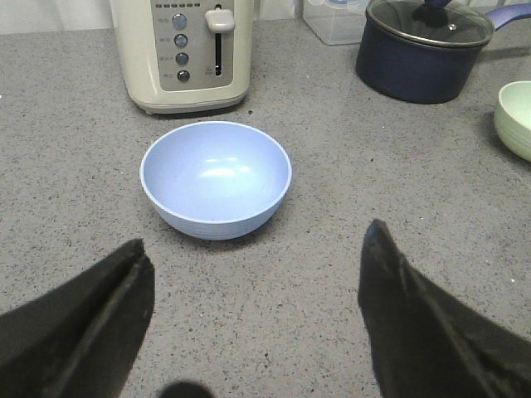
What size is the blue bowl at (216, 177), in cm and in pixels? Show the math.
True size ≈ 12.5 cm
Edges: (141, 180), (289, 180)
Apparent size = 289 − 141 = 148 px
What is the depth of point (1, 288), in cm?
31.9
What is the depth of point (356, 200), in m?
0.41
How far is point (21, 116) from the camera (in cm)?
47.2
